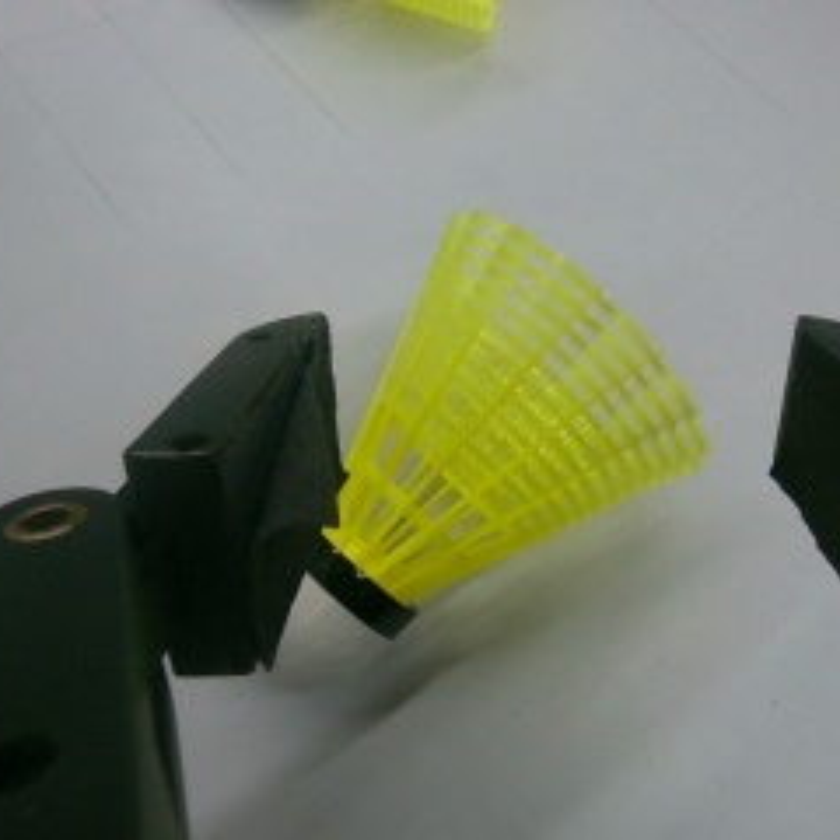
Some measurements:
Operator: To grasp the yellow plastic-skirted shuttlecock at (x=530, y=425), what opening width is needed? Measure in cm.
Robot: Around 4.6 cm across.
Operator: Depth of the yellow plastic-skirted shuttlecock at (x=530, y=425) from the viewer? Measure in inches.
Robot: Looks like 4.6 in.
